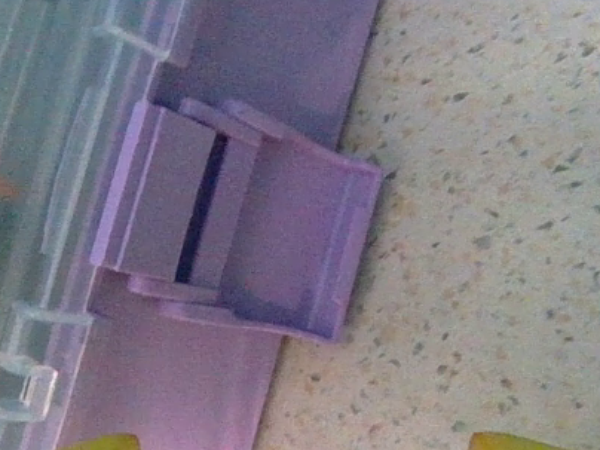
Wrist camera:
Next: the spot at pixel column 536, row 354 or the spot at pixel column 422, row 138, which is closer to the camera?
spot at pixel column 536, row 354
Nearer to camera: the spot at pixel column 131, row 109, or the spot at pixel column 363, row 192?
spot at pixel column 131, row 109
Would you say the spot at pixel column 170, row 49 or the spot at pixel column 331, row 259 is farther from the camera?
spot at pixel column 331, row 259
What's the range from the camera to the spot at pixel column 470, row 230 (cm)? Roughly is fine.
14
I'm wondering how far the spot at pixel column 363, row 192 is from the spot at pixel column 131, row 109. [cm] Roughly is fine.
7
